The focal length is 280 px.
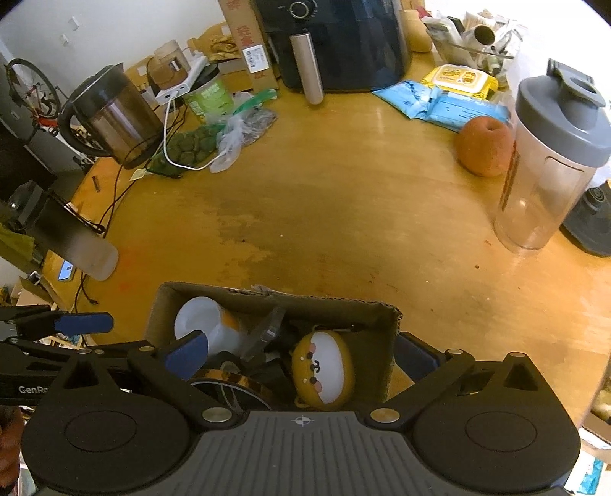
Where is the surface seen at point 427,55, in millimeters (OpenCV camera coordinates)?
(294, -490, 489)

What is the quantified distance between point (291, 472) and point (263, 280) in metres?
0.29

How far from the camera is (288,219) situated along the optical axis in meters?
0.36

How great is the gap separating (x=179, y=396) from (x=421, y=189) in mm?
342

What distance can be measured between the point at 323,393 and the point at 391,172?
28.2cm

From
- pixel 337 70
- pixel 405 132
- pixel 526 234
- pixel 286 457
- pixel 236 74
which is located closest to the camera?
pixel 286 457

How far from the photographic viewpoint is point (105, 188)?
61.5cm

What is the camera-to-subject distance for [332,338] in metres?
0.23

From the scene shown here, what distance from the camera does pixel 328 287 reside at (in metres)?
0.30

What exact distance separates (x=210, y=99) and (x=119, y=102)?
23.5 centimetres

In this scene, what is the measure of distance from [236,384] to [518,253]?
12.10 inches

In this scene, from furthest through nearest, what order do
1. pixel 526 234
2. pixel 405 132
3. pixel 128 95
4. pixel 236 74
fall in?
pixel 236 74
pixel 128 95
pixel 405 132
pixel 526 234

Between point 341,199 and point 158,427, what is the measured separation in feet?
1.10

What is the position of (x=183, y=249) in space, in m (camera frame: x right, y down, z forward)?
(-0.175, -0.023, 0.398)

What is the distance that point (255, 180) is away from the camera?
0.42 m

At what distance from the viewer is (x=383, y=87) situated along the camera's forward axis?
0.44 meters

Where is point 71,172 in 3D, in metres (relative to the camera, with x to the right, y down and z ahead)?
(-2.670, -1.078, 2.390)

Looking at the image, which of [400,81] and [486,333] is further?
[400,81]

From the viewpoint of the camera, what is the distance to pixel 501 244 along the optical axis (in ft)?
0.85

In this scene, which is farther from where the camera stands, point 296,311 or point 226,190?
point 226,190

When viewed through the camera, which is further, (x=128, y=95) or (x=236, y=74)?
(x=236, y=74)

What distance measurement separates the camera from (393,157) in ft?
1.19

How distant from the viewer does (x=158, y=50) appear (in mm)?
390
